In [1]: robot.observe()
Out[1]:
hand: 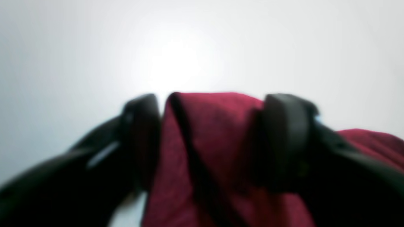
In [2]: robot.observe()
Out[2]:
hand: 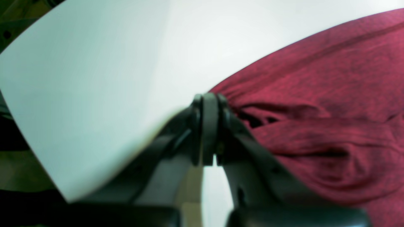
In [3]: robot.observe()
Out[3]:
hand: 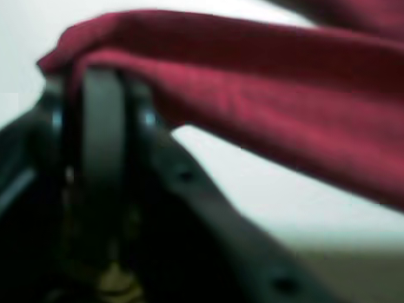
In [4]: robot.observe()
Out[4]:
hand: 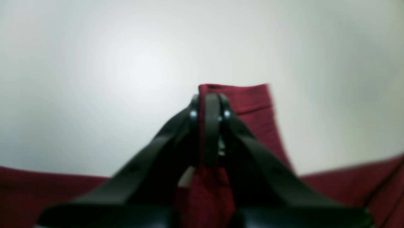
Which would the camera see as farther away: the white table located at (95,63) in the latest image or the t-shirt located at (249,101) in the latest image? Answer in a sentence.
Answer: Of the white table located at (95,63) in the latest image and the t-shirt located at (249,101) in the latest image, the more distant from the viewpoint is the t-shirt.
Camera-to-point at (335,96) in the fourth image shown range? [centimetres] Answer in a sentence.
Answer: The distance from the camera to the point at (335,96) in the fourth image shown comes out to 19.6 centimeters.
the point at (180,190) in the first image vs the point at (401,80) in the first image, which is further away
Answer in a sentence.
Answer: Ranking the point at (180,190) in the first image and the point at (401,80) in the first image by depth, the farther comes out as the point at (401,80) in the first image.
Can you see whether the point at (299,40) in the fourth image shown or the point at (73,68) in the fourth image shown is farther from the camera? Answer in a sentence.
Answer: Of the point at (299,40) in the fourth image shown and the point at (73,68) in the fourth image shown, the one with the larger depth is the point at (299,40) in the fourth image shown.
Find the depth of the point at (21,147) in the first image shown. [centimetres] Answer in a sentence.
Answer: The distance from the camera to the point at (21,147) in the first image shown comes out to 9.6 centimeters.
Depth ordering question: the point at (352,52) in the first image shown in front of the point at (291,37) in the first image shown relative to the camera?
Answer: No
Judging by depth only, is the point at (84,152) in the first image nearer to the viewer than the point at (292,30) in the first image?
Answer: Yes
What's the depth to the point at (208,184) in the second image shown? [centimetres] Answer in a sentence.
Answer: The point at (208,184) in the second image shown is at a depth of 11.5 centimeters.
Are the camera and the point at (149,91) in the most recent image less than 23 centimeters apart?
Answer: Yes
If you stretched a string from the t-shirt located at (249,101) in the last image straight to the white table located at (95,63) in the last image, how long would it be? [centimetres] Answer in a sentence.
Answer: The distance of the t-shirt located at (249,101) in the last image from the white table located at (95,63) in the last image is about 13.6 centimeters.
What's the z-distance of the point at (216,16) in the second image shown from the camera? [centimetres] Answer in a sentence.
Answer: Measured from the camera, the point at (216,16) in the second image shown is 15.4 centimeters away.
